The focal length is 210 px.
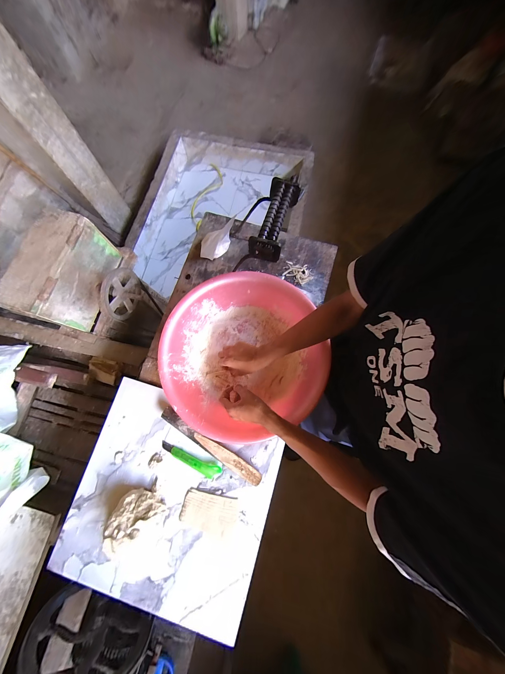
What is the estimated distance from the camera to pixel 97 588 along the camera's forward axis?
20.89 inches

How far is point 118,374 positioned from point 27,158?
1.277m

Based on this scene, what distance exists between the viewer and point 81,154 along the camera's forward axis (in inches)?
48.97

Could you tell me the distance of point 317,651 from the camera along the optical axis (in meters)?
1.139

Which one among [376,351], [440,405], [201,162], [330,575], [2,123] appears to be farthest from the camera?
[201,162]

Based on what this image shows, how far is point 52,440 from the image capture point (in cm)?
96.9

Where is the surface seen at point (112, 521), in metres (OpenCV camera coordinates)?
(-0.319, 0.422, 0.490)

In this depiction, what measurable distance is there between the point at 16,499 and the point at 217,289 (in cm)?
104.5

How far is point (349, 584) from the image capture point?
1.379 m

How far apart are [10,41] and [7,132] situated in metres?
0.339

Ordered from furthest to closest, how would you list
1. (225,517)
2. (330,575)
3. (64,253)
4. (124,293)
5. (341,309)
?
(330,575) → (124,293) → (64,253) → (225,517) → (341,309)

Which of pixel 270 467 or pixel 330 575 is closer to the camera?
pixel 270 467

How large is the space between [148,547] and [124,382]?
1.330 feet

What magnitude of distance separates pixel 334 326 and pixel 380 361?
0.117 meters

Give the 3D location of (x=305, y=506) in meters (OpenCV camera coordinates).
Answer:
(0.413, 1.311, 1.666)

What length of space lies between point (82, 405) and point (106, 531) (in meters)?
0.712

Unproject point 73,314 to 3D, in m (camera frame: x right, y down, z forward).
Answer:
(-0.634, -0.080, 0.762)

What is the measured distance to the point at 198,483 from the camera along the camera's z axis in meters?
0.565

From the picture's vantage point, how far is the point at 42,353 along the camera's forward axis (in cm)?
103.8

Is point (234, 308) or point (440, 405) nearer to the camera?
point (440, 405)

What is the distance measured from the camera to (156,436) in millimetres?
594

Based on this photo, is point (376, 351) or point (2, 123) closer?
point (376, 351)

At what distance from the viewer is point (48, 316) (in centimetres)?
67.3
